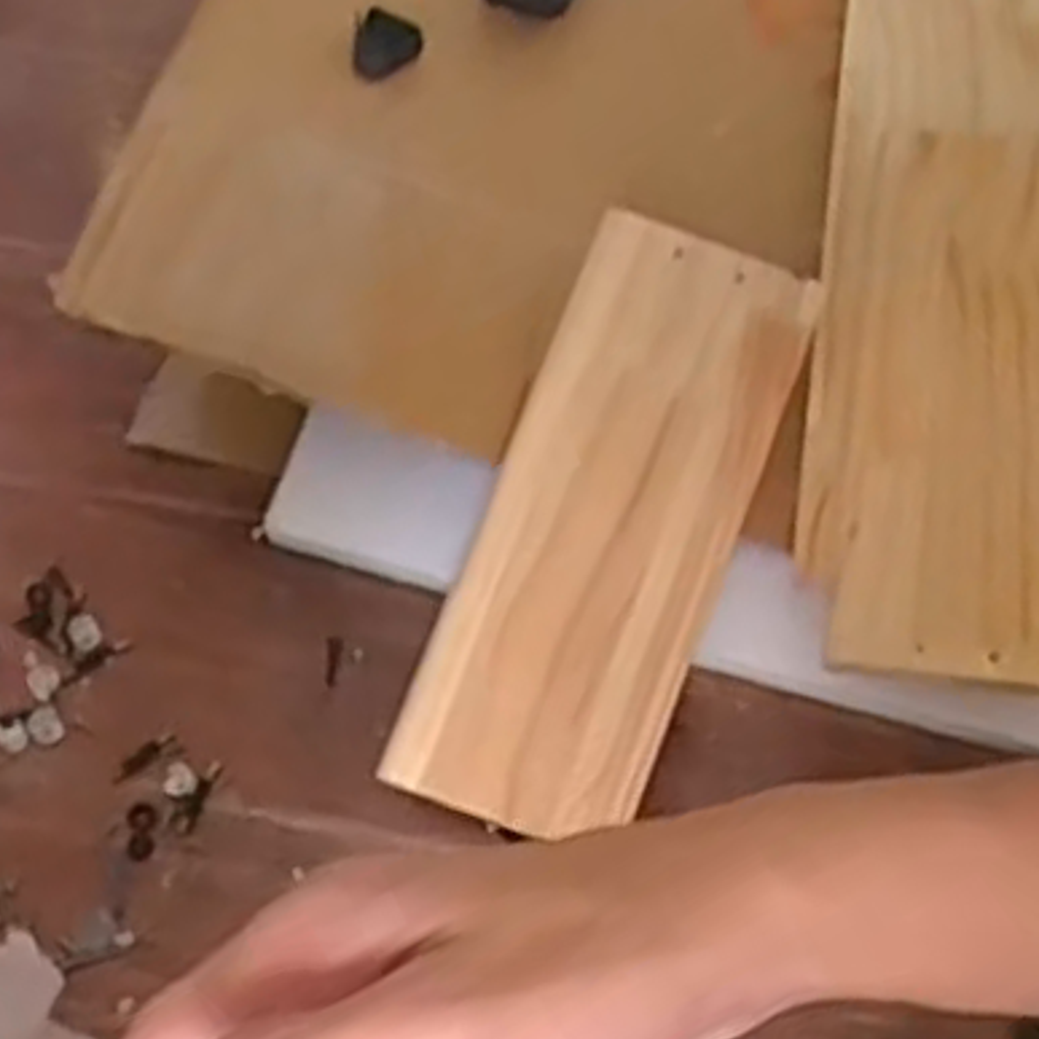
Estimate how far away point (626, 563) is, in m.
0.757
